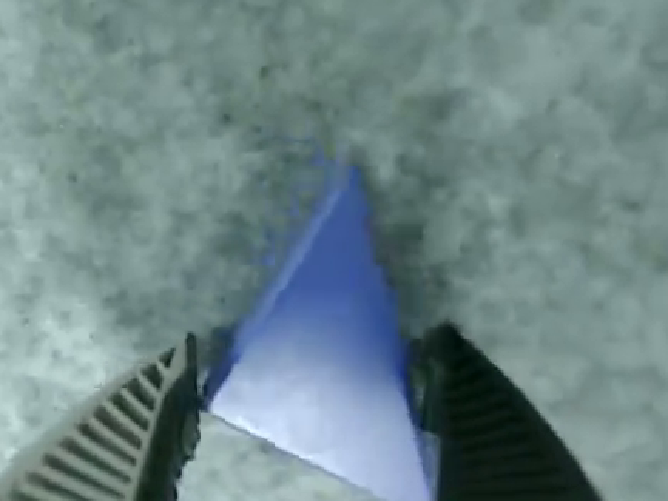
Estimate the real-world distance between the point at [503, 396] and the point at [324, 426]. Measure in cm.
3.0 centimetres
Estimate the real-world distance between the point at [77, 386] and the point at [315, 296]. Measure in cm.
4.6 centimetres
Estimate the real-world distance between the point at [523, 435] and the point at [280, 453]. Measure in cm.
4.7 centimetres
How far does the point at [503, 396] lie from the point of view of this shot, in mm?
107 millimetres
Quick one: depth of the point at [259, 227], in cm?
11.3 centimetres
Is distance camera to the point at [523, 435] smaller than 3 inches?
nope
